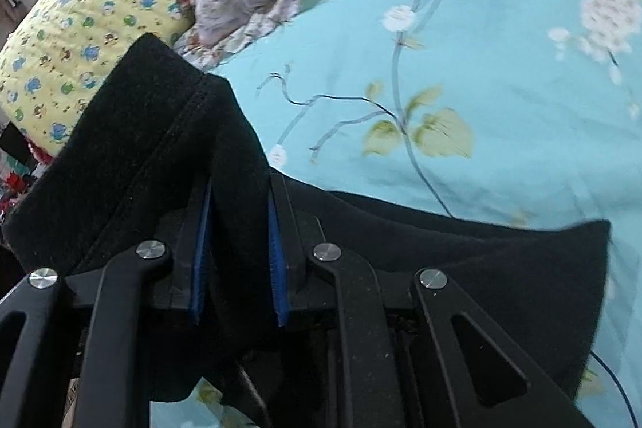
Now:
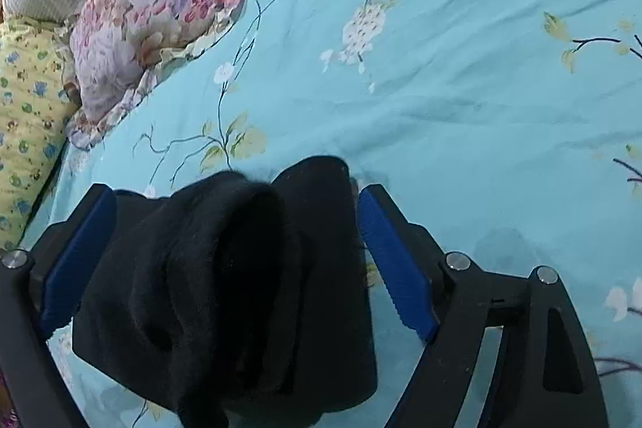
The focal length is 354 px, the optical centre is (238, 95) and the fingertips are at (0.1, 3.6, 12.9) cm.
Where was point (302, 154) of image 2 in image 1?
[534, 184]
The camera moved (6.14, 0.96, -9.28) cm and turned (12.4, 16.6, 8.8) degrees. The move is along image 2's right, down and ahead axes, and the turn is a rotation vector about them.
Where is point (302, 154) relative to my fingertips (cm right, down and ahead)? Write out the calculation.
In image 1: (534, 184)
Lens distortion: too large to triangulate
Depth ≈ 23.8 cm
Right of the camera = (x − centre x) × depth ÷ focal length = (302 − 238) × 23.8 ÷ 354 = 4.3 cm
Down from the camera = (y − centre y) × depth ÷ focal length = (154 − 95) × 23.8 ÷ 354 = 4.0 cm
From the fingertips = (right, down, depth) − fingertips = (4.3, 4.0, 23.8) − (0.1, 3.6, 12.9) = (4.2, 0.4, 10.9) cm
Would the fingertips close on that exact spot? no
